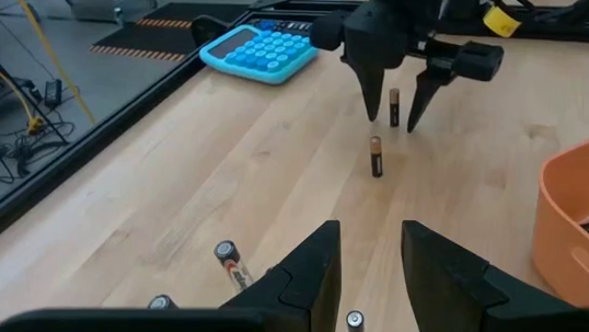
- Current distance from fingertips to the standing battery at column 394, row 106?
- 28.8 centimeters
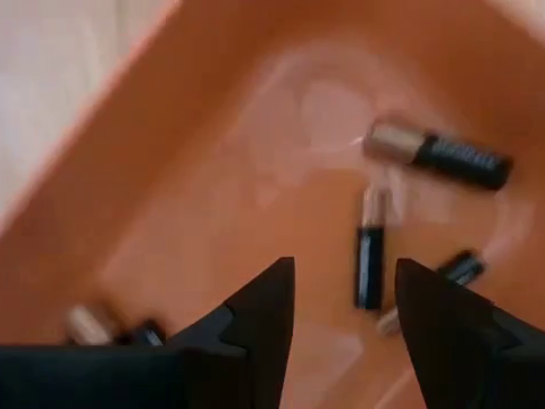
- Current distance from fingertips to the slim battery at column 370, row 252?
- 2.7 centimeters
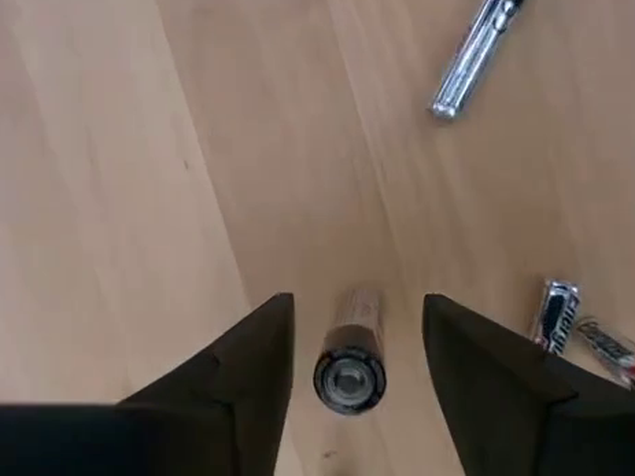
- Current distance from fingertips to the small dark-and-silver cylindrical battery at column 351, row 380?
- 2.8 centimeters
